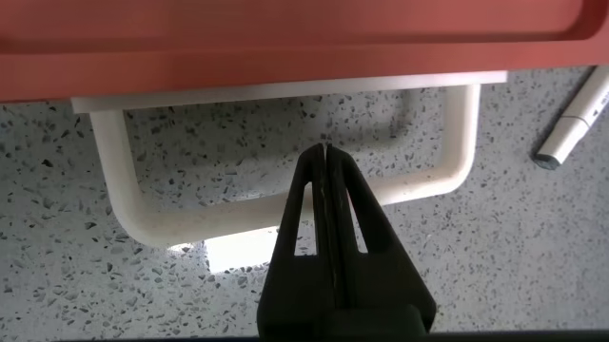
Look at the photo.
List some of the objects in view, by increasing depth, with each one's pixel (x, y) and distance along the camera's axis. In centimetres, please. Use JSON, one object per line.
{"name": "red tray with white handle", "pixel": [500, 28], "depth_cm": 9.4}
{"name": "white marker", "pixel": [592, 99], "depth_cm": 20.5}

